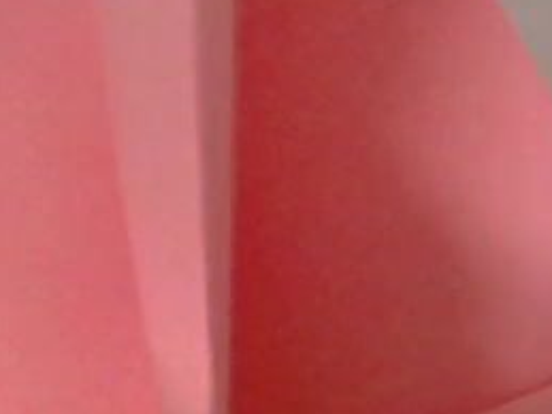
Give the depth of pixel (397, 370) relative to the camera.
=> The depth is 9.0cm.
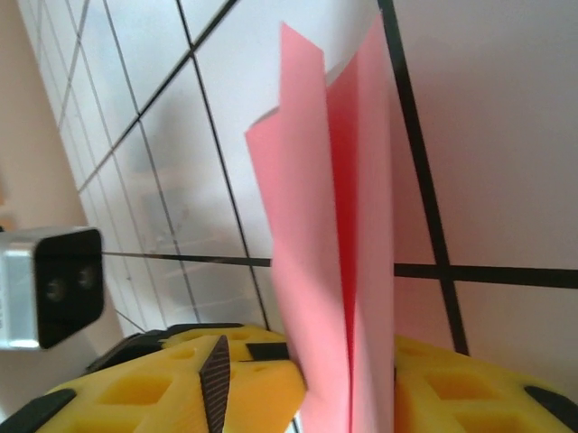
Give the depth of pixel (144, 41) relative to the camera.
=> The depth is 20.0cm.
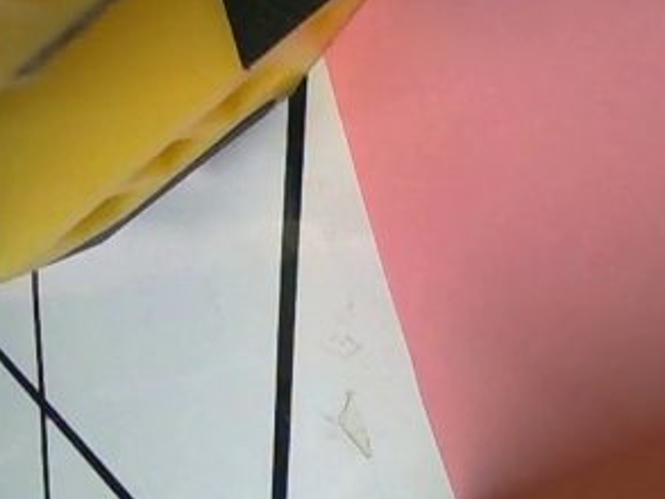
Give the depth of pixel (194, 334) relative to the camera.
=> The depth is 14.7cm.
